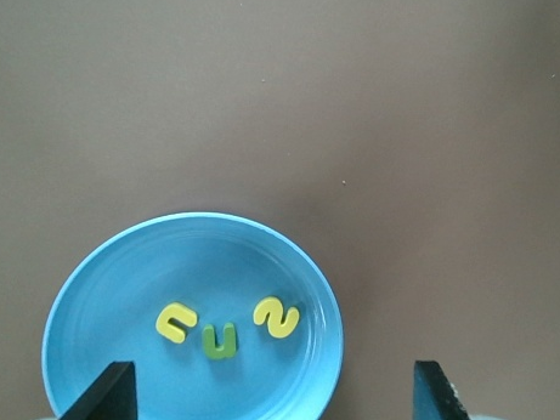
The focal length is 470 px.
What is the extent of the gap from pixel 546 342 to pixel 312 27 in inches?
12.77

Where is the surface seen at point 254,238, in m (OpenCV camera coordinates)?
(-0.017, 0.019, 0.320)

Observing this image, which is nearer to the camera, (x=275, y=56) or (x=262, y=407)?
(x=275, y=56)

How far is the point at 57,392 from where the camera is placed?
1.029 feet

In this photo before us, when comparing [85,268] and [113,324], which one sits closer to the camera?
[85,268]

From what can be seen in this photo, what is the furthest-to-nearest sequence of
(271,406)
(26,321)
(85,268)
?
(271,406) → (26,321) → (85,268)

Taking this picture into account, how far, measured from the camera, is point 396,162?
13.65 inches

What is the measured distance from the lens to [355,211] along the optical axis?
0.348 meters

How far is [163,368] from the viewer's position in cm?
34.1

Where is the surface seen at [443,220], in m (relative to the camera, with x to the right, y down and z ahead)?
(0.128, 0.008, 0.360)

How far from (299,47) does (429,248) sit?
0.591 feet

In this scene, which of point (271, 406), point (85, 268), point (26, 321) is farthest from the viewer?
point (271, 406)

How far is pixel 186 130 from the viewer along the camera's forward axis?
0.322 meters

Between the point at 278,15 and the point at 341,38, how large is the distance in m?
0.047

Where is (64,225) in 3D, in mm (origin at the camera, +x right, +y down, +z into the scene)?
(-143, 10, 321)

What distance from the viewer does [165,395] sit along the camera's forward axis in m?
0.344

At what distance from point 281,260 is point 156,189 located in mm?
98

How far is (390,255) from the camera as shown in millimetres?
358

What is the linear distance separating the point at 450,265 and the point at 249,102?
20.0 centimetres

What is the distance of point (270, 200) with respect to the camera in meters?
0.338

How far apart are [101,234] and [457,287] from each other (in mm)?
270

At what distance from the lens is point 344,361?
0.367 meters
